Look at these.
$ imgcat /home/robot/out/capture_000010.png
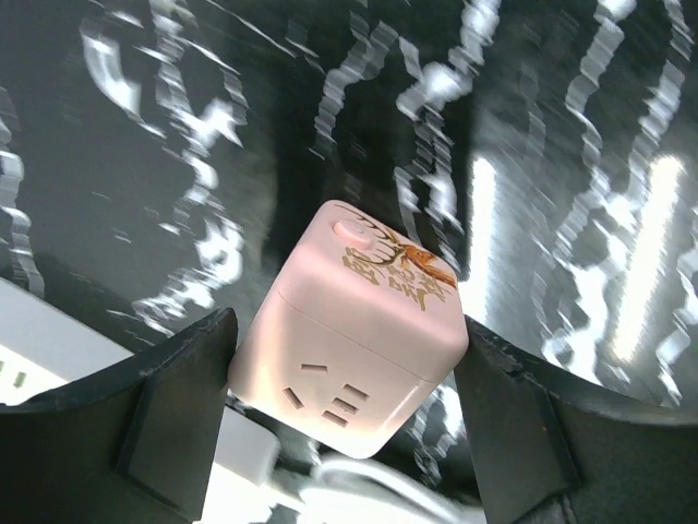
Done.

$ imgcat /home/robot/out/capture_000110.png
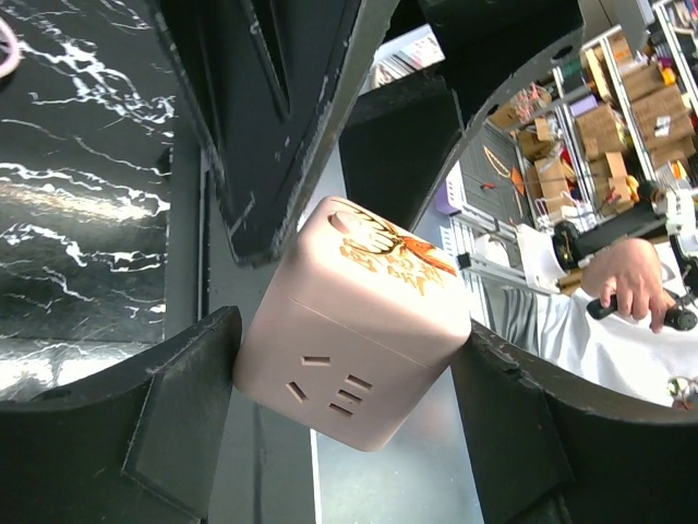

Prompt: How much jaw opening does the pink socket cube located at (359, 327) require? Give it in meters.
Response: 0.055 m

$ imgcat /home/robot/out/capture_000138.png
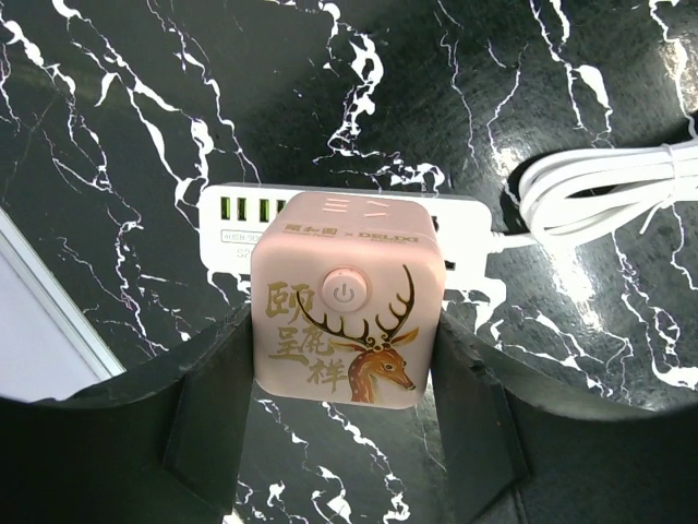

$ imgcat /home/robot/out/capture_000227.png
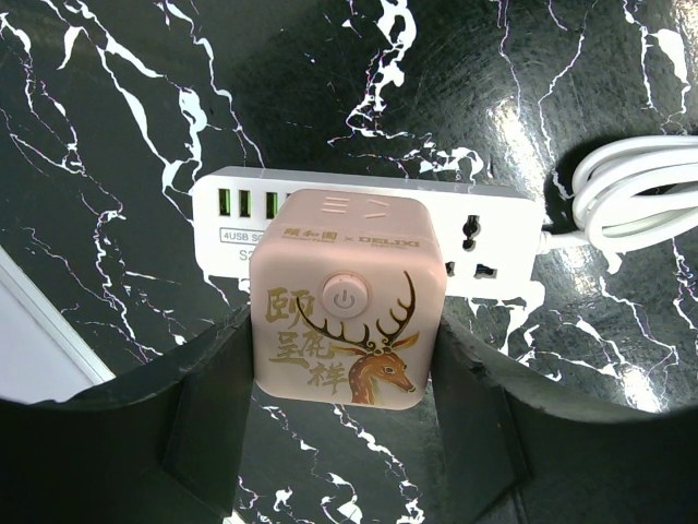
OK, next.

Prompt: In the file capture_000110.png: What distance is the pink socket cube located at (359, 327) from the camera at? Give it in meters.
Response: 0.115 m

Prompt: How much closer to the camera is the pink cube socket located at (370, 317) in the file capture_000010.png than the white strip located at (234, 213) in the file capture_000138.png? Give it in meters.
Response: 0.121 m

